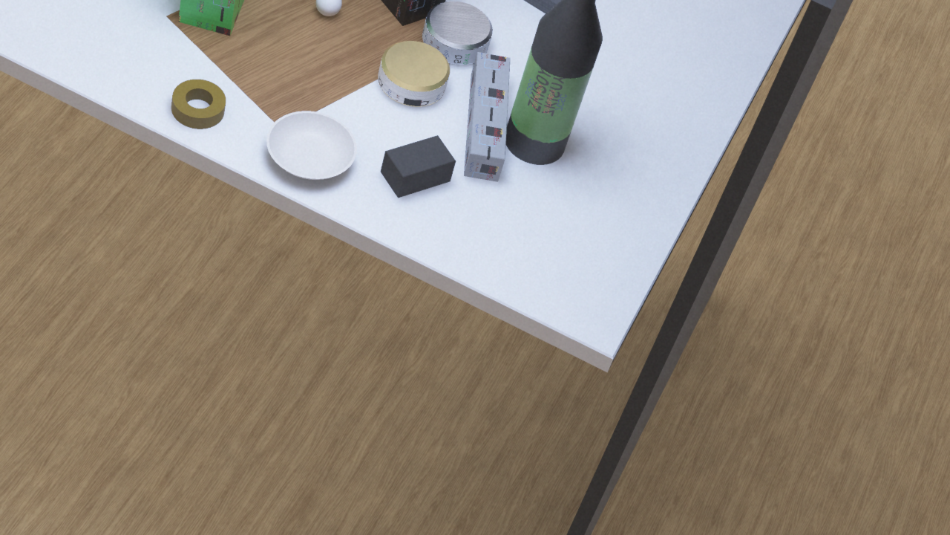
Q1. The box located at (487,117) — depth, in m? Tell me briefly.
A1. About 2.23 m.

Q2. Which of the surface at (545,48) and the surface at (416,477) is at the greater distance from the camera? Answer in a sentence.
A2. I'd go with the surface at (416,477).

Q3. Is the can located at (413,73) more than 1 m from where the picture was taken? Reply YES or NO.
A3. YES

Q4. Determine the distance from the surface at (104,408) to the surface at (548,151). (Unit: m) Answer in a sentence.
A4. That's roughly 1.08 m.

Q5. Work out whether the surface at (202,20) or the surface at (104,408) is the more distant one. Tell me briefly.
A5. The surface at (104,408), by depth.

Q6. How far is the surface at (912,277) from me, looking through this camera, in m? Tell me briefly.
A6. Around 3.53 m.

